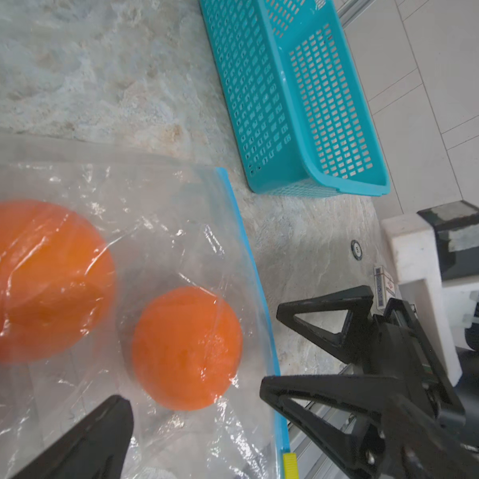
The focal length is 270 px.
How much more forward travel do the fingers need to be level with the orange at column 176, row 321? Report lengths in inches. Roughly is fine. 3
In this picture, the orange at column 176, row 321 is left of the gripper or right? left
